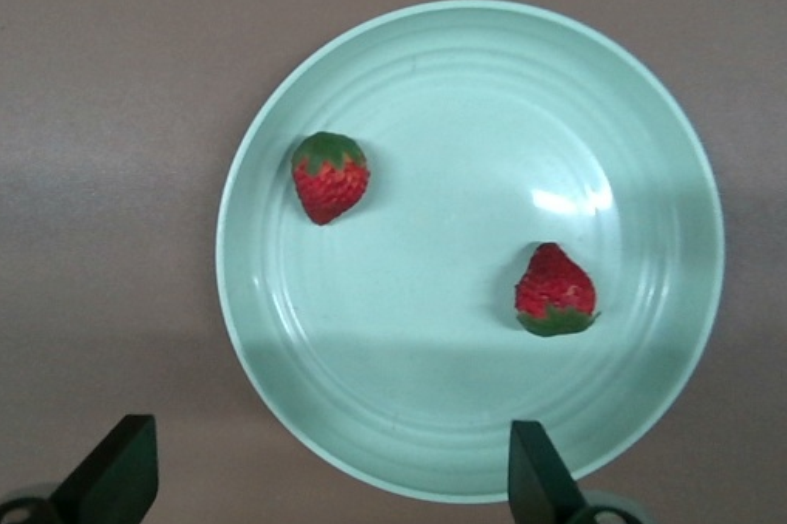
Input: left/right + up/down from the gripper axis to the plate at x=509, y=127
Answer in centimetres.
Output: 6.8 right, then 9.6 up
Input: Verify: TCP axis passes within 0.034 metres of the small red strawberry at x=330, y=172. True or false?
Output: False
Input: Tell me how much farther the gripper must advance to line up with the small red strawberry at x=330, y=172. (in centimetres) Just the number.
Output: 6.9
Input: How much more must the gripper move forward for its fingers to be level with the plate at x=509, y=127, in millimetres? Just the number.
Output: 95
